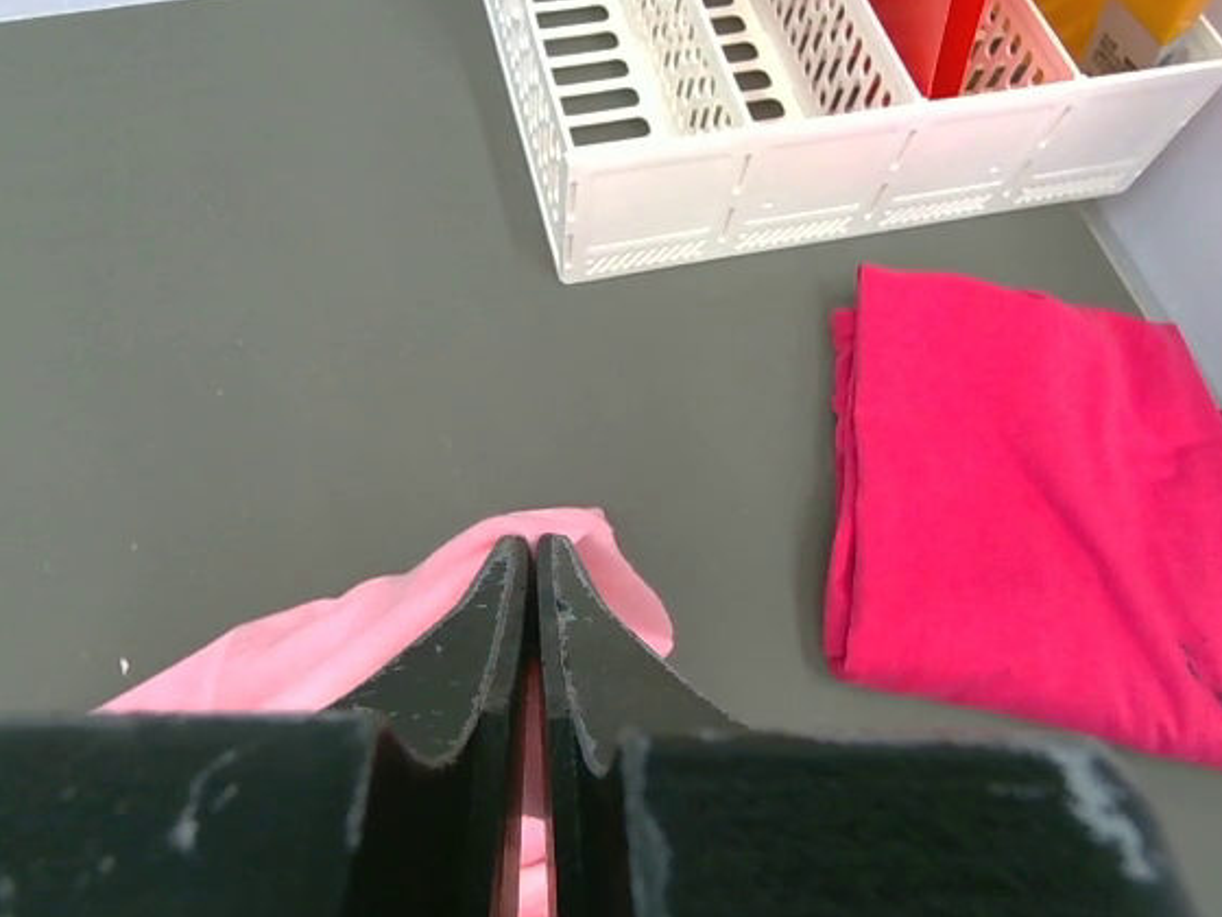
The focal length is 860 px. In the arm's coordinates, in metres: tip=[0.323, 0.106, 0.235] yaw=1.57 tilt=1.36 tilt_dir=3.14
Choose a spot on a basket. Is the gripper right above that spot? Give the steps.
Basket: at (719, 103)
Where the gripper would land: (537, 744)
Error right in the image ≈ 0.084 m
Error up in the image ≈ 0.278 m
Image right, in the arm's axes = (cos(yaw), sin(yaw)) = (cos(1.57), sin(1.57)) = (0.001, 1.000)
Image up, in the arm's axes = (-sin(yaw), cos(yaw)) = (-1.000, 0.001)
Move = error right × image right + error up × image up = 0.084 × (0.001, 1.000) + 0.278 × (-1.000, 0.001) = (-0.278, 0.084) m
Goal = tip + move = (0.323, 0.106) + (-0.278, 0.084) = (0.045, 0.190) m
Distance to move = √((-0.278)² + 0.084²) = 0.290 m
Lined up (within 0.02 m)? 0.290 ≥ 0.02, so no
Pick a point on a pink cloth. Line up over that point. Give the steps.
Pink cloth: at (1048, 479)
Where the gripper would land: (537, 744)
Error right in the image ≈ 0.218 m
Error up in the image ≈ 0.102 m
Image right, in the arm's axes = (cos(yaw), sin(yaw)) = (cos(1.57), sin(1.57)) = (0.001, 1.000)
Image up, in the arm's axes = (-sin(yaw), cos(yaw)) = (-1.000, 0.001)
Move = error right × image right + error up × image up = 0.218 × (0.001, 1.000) + 0.102 × (-1.000, 0.001) = (-0.102, 0.218) m
Goal = tip + move = (0.323, 0.106) + (-0.102, 0.218) = (0.221, 0.324) m
Distance to move = √((-0.102)² + 0.218²) = 0.241 m
Lined up before moving (within 0.02 m)? 0.241 ≥ 0.02, so no
